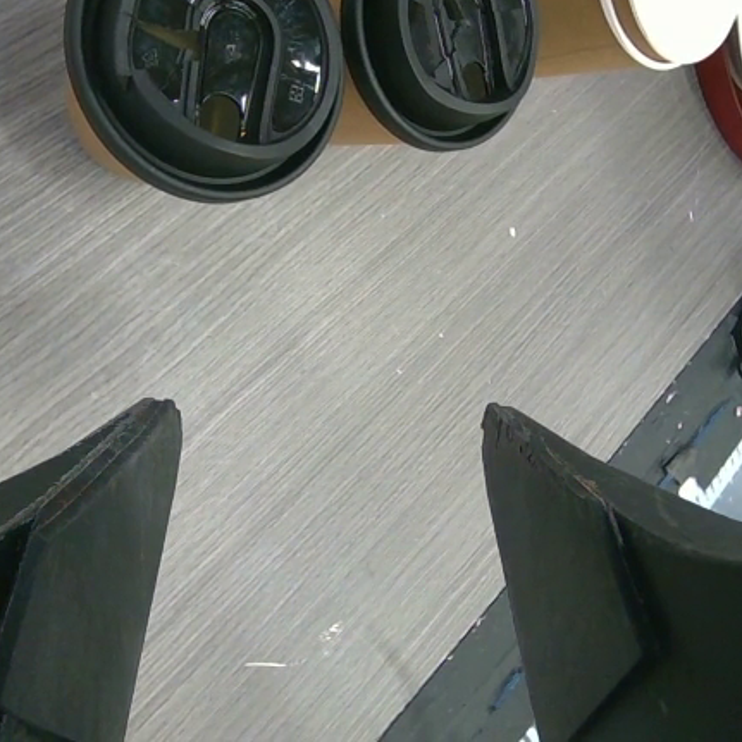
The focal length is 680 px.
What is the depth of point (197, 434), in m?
0.32
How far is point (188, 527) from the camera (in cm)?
32.1
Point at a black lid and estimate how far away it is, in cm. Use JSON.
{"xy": [202, 43], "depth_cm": 19.6}
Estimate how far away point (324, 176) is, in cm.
33.9
